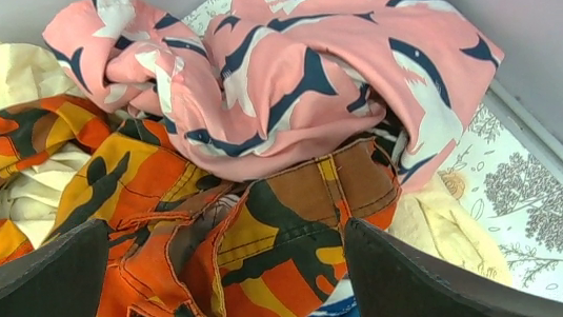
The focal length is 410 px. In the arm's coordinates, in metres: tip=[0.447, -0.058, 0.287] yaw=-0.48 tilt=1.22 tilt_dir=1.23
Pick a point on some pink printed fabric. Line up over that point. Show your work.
Pink printed fabric: at (329, 41)
Spot straight below the gripper: (299, 267)
Offset right in the image ≈ 0.033 m
Offset up in the image ≈ 0.159 m
Image right, in the arm's axes = (cos(yaw), sin(yaw)) = (cos(-0.48), sin(-0.48)) = (0.887, -0.462)
Image up, in the arm's axes = (-sin(yaw), cos(yaw)) = (0.462, 0.887)
Move = offset right × image right + offset up × image up = 0.033 × (0.887, -0.462) + 0.159 × (0.462, 0.887) = (0.103, 0.126) m
Goal = tip + move = (0.447, -0.058) + (0.103, 0.126) = (0.550, 0.068) m
Distance to move = √(0.103² + 0.126²) = 0.163 m
Lined up before moving (within 0.02 m)? 0.163 ≥ 0.02, so no
